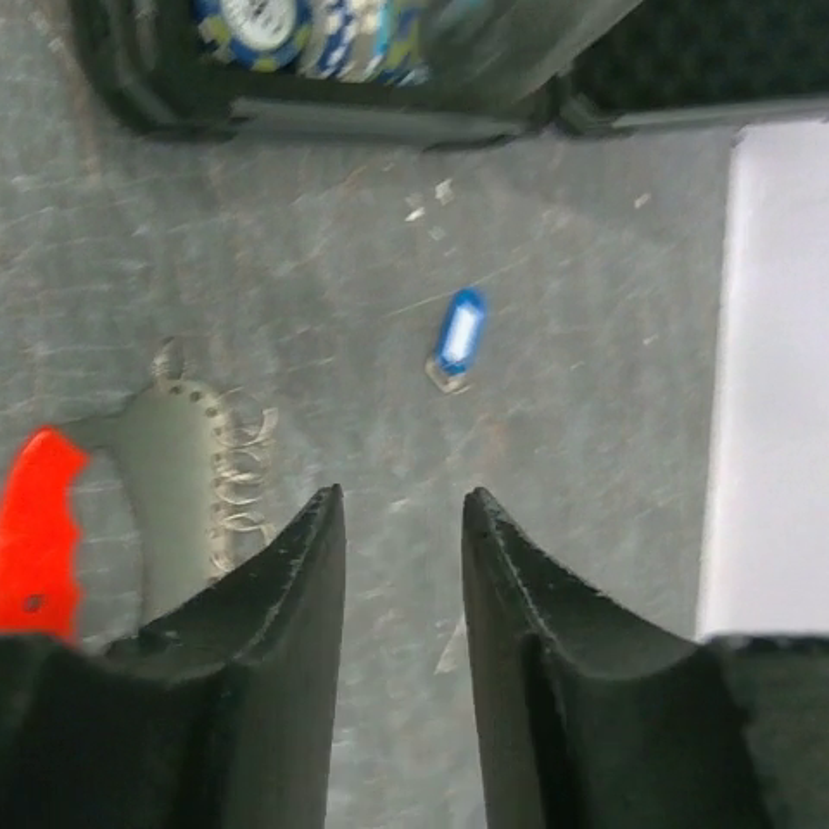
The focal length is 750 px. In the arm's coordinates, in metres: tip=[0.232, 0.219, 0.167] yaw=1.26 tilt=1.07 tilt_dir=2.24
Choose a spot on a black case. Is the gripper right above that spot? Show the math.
Black case: pixel (691, 61)
Spot straight below the gripper: (84, 441)
Offset right in the image ≈ 0.274 m
Offset up in the image ≈ 0.179 m
Image right, in the arm's axes = (cos(yaw), sin(yaw)) = (cos(1.26), sin(1.26)) = (0.306, 0.952)
Image up, in the arm's axes = (-sin(yaw), cos(yaw)) = (-0.952, 0.306)
Move = offset right · image right + offset up · image up = 0.274 · (0.306, 0.952) + 0.179 · (-0.952, 0.306) = (-0.087, 0.316) m
Goal = tip + move = (0.232, 0.219) + (-0.087, 0.316) = (0.145, 0.535) m
Length of the move = √((-0.087)² + 0.316²) = 0.328 m
Lined up (within 0.02 m)? 0.328 ≥ 0.02, so no
